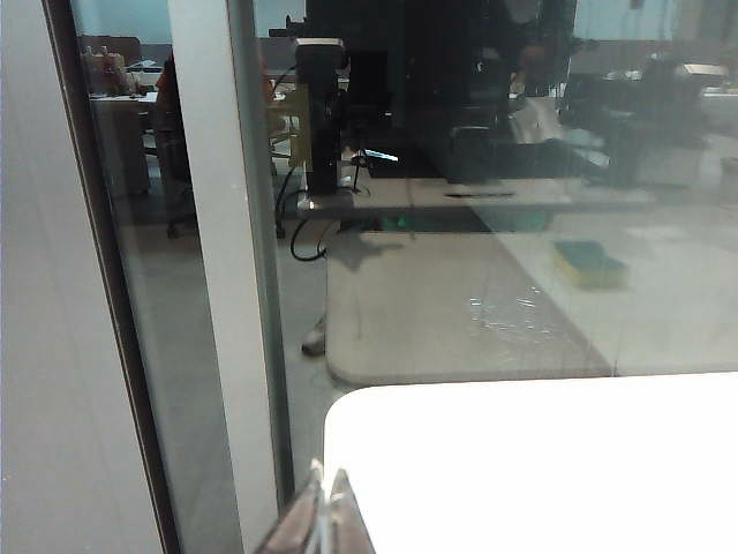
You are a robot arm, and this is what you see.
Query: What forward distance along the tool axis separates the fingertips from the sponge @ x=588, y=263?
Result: about 349 millimetres
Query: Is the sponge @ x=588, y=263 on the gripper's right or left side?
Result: right
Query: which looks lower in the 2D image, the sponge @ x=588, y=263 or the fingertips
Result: the fingertips
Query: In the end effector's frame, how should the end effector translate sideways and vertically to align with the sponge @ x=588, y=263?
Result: 191 millimetres right; 134 millimetres down
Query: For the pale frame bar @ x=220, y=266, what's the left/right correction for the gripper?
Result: 100 millimetres left
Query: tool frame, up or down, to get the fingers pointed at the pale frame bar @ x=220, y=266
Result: down
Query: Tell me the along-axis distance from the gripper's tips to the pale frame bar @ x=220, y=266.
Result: about 247 millimetres
